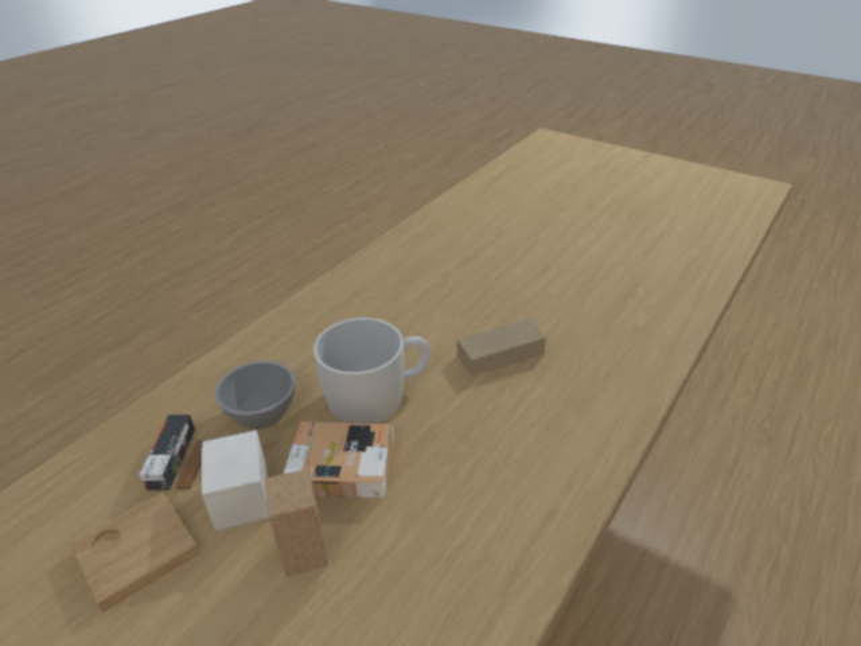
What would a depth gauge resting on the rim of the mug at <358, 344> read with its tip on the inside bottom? 3 inches.
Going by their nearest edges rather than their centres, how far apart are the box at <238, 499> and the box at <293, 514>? 1 inch.
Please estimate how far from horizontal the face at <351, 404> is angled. 85°.
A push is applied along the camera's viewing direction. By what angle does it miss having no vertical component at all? 37°.
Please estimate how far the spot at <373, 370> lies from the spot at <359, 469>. 4 inches.
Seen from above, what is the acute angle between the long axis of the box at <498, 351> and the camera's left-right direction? 22°.
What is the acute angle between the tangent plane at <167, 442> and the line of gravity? 89°.
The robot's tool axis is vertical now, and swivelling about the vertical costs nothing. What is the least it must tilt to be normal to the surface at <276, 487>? 0°.
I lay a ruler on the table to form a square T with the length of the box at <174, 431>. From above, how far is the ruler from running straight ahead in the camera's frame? 89°.
